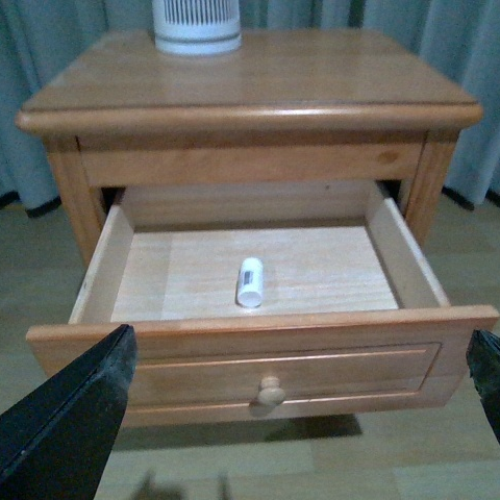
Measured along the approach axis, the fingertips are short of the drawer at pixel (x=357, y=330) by 0.17 meters.
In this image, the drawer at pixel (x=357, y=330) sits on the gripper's right.
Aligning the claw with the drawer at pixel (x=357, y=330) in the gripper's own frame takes 0.06 meters right and 0.14 meters down.
